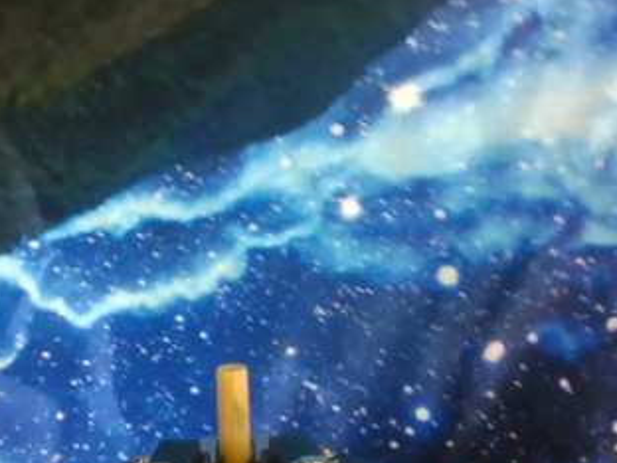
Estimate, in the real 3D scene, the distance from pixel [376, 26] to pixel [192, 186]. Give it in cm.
9.7
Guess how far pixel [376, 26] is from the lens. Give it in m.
0.356
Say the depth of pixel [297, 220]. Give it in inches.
14.4
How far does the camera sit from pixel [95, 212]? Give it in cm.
35.2
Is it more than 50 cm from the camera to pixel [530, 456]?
no
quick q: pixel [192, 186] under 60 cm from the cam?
yes
